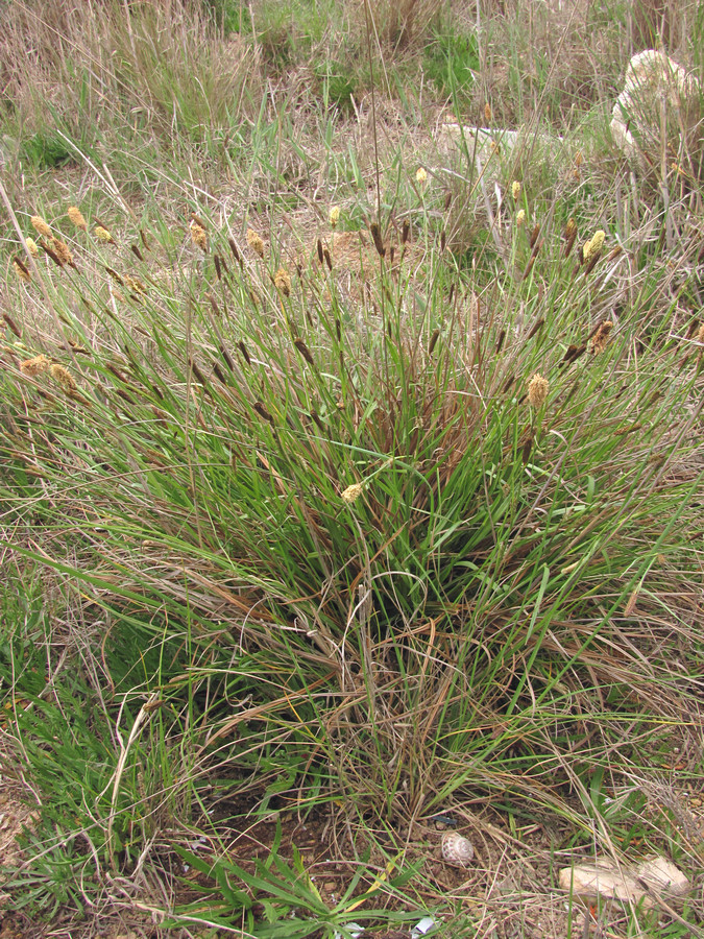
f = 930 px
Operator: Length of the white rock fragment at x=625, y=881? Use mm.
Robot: 110 mm
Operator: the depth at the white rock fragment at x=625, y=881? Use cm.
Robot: 77.8 cm
